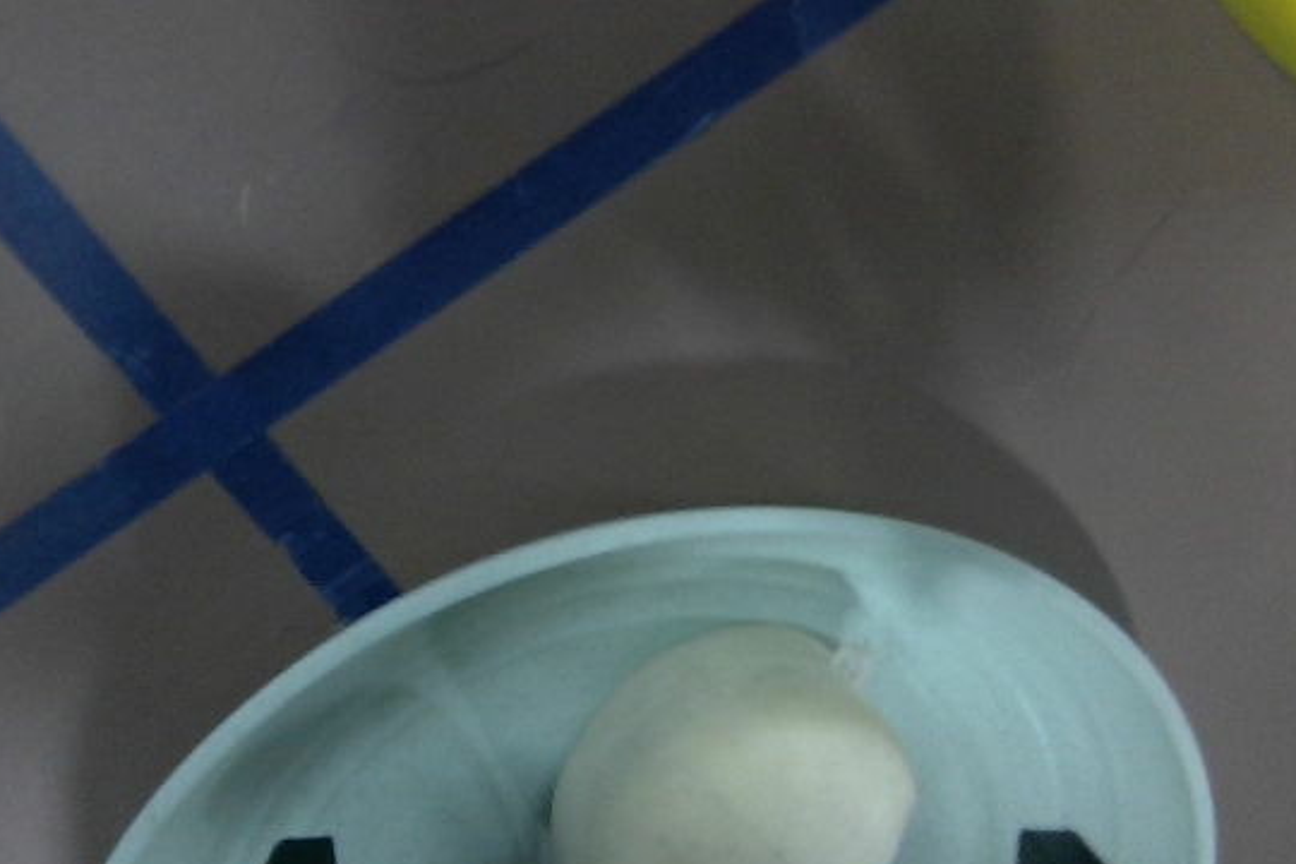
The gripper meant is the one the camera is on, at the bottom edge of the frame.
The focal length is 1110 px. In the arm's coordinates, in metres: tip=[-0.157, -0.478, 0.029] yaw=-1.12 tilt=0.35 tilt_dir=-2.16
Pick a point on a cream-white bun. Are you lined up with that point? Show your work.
Cream-white bun: at (733, 807)
Where the gripper would land: (668, 860)
Offset right in the picture ≈ 0.007 m
Offset up in the picture ≈ 0.011 m
Picture right, in the arm's axes = (cos(yaw), sin(yaw)) = (cos(-1.12), sin(-1.12)) = (0.436, -0.900)
Picture up, in the arm's axes = (-sin(yaw), cos(yaw)) = (0.900, 0.436)
Move = offset right × picture right + offset up × picture up = 0.007 × (0.436, -0.900) + 0.011 × (0.900, 0.436) = (0.013, -0.002) m
Goal = tip + move = (-0.157, -0.478) + (0.013, -0.002) = (-0.144, -0.480) m
Length of the move = √(0.013² + (-0.002)²) = 0.013 m
Lined up (within 0.02 m)? 0.013 < 0.02, so yes
